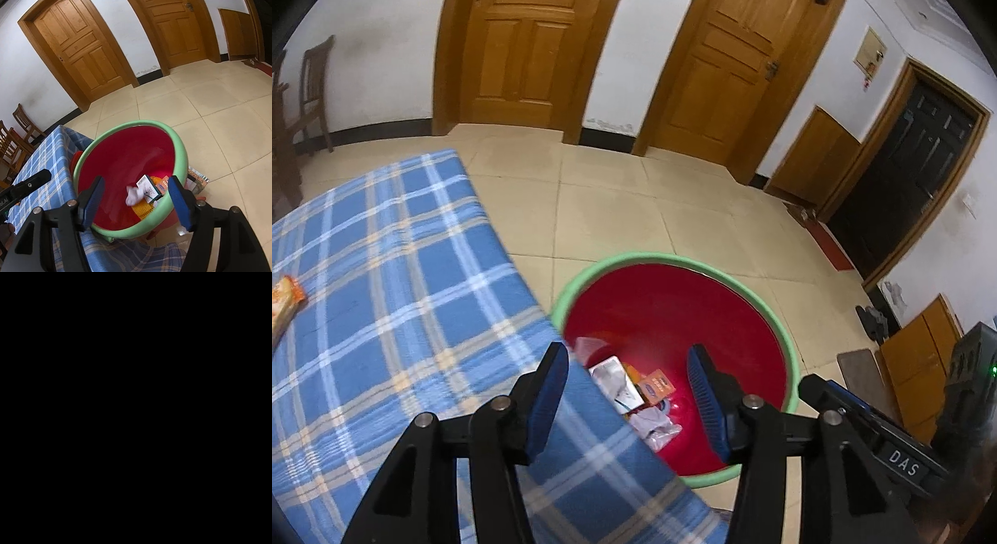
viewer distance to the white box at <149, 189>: 38.3 cm.
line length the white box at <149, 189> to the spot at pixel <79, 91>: 194.2 cm.
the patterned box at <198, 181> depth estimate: 36.9 cm.
